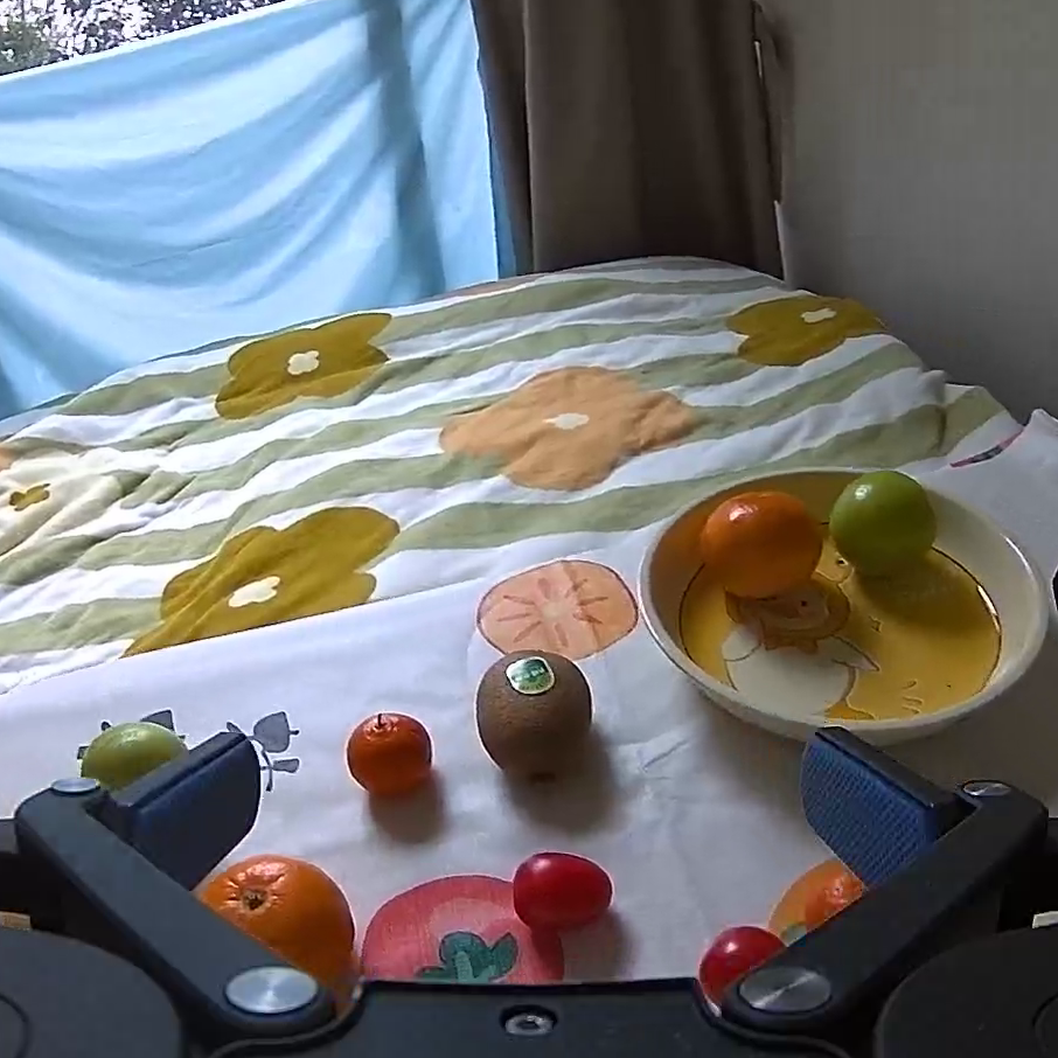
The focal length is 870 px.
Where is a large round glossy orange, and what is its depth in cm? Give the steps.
Pixel: (761, 541)
Edges: (741, 494), (781, 591)
Size in pixels = sqrt((781 - 741)^2 + (591 - 494)^2) = 105 px
Real size ≈ 5.1 cm
Distance = focal length * real size / size in pixels = 870 * 5.1 / 105 = 42.3 cm
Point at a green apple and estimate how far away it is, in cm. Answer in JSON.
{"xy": [884, 520], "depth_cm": 41.0}
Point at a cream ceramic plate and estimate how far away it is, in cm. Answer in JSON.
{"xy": [897, 658], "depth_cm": 38.2}
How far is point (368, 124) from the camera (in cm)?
149.9
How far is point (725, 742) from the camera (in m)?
0.365
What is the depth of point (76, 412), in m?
1.220
